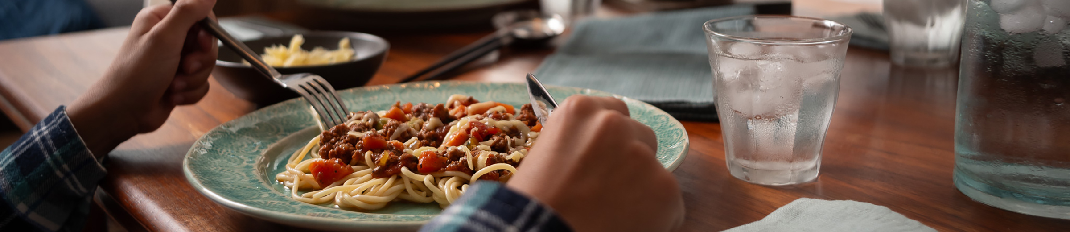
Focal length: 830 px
how far away is the fork @ 290,81 from the pasta dish @ 412,154
Report lengths in cm. Roughly is fine.
Answer: The pasta dish @ 412,154 and the fork @ 290,81 sit about 10 cm from each other.
Q: distance between the shredded cheese in bowl @ 306,55 and the glass of ice water @ 776,92, in cm? Roughly is fine.
Answer: The direct distance between the shredded cheese in bowl @ 306,55 and the glass of ice water @ 776,92 works out to 37 cm.
What is the longest dimension of the pasta dish @ 412,154, in cm? Roughly is fine.
Answer: The longest measurement of the pasta dish @ 412,154 is around 14 cm.
which one closer to camera, the fork or the shredded cheese in bowl?
Answer: In this photo, of the fork and the shredded cheese in bowl, the one closer to the camera is the fork.
Quick check: width of the glass of ice water @ 776,92, in cm? Roughly is fine.
Answer: The span of the glass of ice water @ 776,92 from edge to edge is 8 cm.
